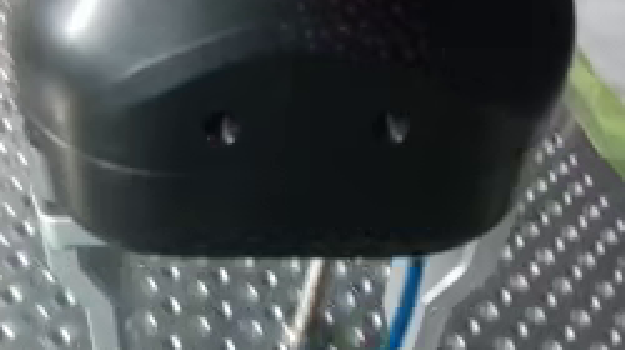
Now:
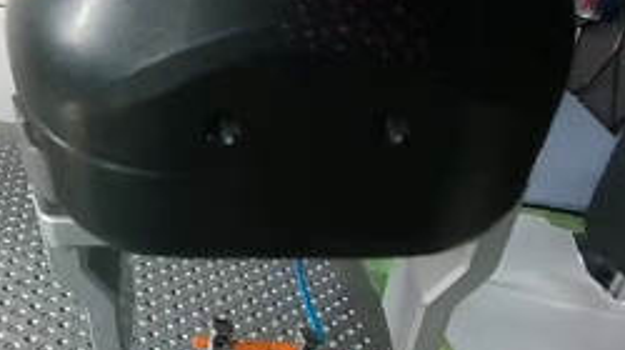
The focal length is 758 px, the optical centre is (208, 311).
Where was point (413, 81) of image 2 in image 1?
on the gripper
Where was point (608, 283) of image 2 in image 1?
out of view
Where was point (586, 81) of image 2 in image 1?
out of view
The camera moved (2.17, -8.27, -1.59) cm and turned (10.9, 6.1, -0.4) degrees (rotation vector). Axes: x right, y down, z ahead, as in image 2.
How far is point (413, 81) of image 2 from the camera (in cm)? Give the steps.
Same point in image 1: it moves with the camera, so can't triangulate
Depth ~ 7.3 cm
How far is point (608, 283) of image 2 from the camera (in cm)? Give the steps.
Same point in image 1: out of view, so can't triangulate
Depth ~ 85.0 cm
